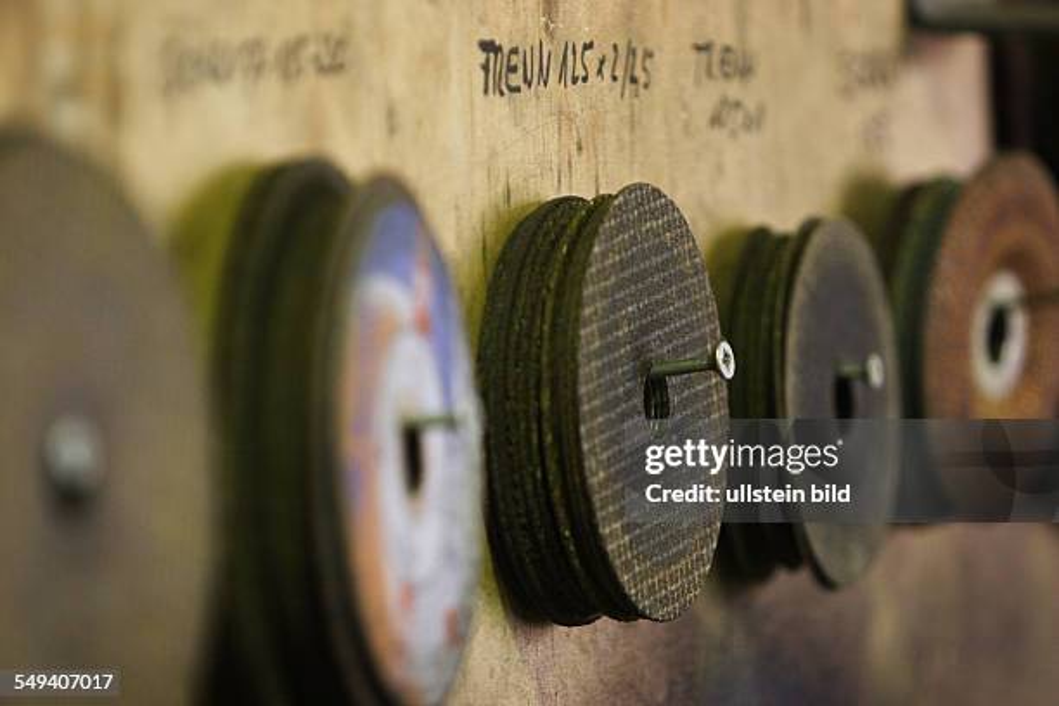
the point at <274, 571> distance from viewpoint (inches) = 27
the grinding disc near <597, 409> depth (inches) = 32
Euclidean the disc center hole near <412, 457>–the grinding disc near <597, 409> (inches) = 4
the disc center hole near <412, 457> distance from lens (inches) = 28
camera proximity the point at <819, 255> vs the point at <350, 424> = point at <350, 424>
